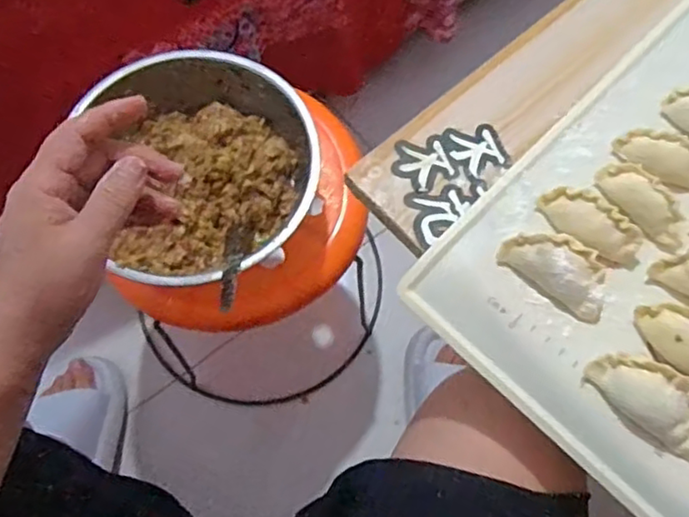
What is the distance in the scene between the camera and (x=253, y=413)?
877mm

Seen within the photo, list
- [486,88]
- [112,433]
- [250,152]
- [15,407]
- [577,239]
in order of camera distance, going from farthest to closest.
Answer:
[112,433]
[250,152]
[486,88]
[577,239]
[15,407]

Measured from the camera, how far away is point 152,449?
0.85 metres

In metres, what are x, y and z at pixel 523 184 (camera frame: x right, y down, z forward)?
(0.109, -0.046, 0.393)

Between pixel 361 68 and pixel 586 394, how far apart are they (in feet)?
2.24

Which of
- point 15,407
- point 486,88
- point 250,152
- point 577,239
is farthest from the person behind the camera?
point 250,152

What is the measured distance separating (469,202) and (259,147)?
0.28 metres

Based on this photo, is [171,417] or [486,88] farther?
[171,417]

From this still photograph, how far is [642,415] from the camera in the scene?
331 millimetres

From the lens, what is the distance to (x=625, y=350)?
1.159 ft

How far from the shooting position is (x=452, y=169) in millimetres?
399

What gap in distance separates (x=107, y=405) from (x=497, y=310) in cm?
61.2

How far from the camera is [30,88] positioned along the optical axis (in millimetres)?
636

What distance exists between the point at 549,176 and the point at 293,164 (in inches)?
11.34

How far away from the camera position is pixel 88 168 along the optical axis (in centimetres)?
34.6

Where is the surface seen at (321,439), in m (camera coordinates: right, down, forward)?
(-0.031, 0.239, 0.866)

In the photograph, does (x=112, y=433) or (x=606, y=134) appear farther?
(x=112, y=433)

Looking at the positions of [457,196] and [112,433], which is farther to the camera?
[112,433]

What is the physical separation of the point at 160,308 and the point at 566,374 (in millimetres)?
368

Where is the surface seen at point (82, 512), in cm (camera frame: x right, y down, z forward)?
(-16.7, 16.1, 42.1)

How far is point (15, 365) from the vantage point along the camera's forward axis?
32.2 cm

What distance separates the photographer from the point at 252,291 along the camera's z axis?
610 mm

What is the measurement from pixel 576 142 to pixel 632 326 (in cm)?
11.9
